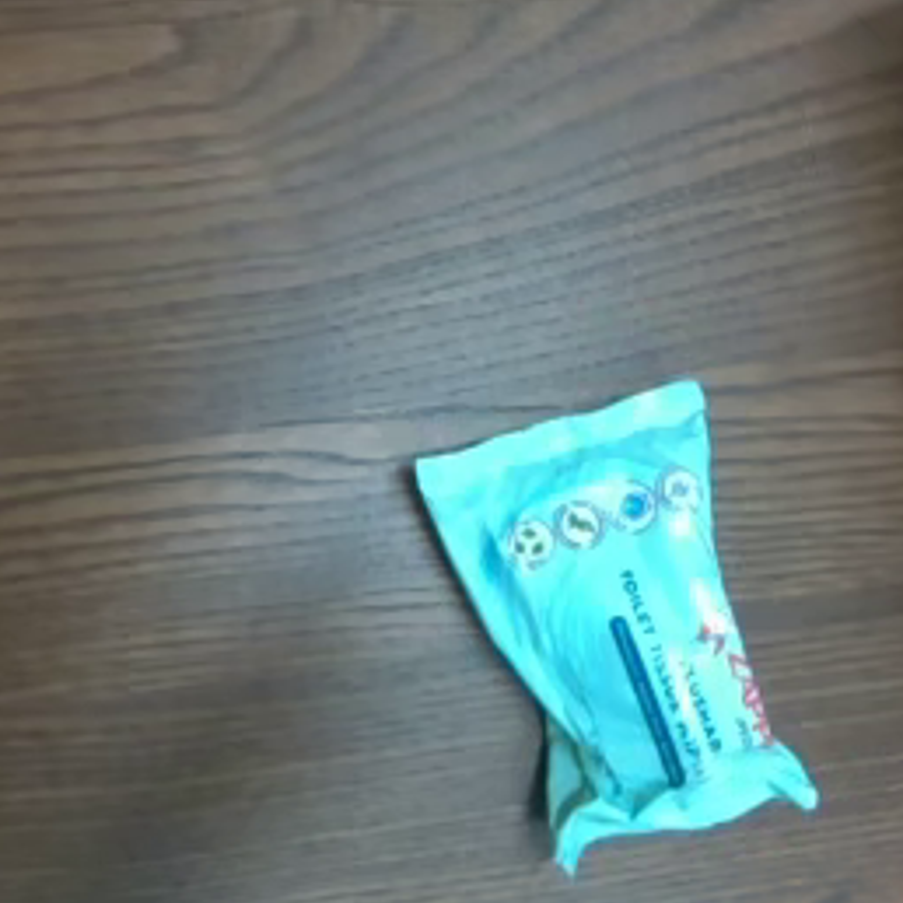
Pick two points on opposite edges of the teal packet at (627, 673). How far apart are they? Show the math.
True size ~ 12.0 cm
Edge pixels: (555, 421), (672, 828)
Size in the image = sqrt((672 - 555)**2 + (828 - 421)**2) = 423 px
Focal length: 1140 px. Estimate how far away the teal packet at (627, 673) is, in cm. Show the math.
Distance = focal length * true size / size in the image = 1140 * 12.0 / 423 = 32.3 cm
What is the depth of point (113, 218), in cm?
33.1
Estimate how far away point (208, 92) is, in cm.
33.5
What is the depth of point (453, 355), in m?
0.341
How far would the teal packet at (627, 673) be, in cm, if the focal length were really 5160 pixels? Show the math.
Distance = focal length * true size / size in the image = 5160 * 12.0 / 423 = 146.4 cm
